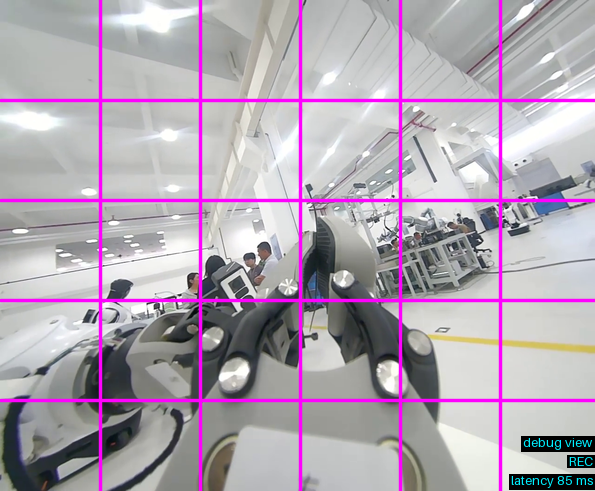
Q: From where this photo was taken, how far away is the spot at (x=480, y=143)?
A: The depth is 6.00 metres.
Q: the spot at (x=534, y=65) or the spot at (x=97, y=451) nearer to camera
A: The spot at (x=97, y=451) sits closer.
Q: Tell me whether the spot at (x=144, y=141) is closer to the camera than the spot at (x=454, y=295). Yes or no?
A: No
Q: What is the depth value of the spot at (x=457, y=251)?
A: 3.71 metres, roughly.
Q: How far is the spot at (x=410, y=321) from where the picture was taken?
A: It's roughly 2.63 metres from the lens.
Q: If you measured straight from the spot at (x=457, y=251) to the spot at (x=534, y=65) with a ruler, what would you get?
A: Around 4.48 metres, point to point.
